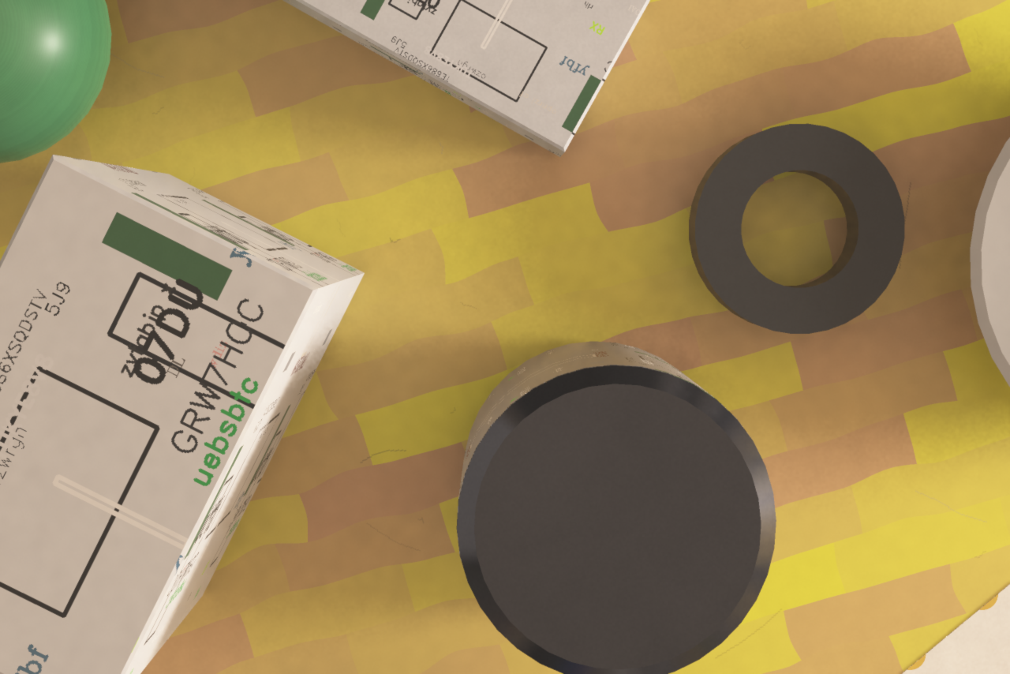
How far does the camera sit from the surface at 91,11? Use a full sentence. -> Along the camera's viewing axis, the surface at 91,11 is 53.6 centimetres out.
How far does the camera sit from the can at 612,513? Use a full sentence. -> Along the camera's viewing axis, the can at 612,513 is 47.8 centimetres out.
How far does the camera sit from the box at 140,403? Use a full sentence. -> Along the camera's viewing axis, the box at 140,403 is 43.1 centimetres out.
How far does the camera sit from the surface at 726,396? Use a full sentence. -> Along the camera's viewing axis, the surface at 726,396 is 58.7 centimetres out.
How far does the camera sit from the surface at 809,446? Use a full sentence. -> Along the camera's viewing axis, the surface at 809,446 is 58.8 centimetres out.
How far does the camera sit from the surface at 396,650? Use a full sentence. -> Along the camera's viewing axis, the surface at 396,650 is 59.0 centimetres out.
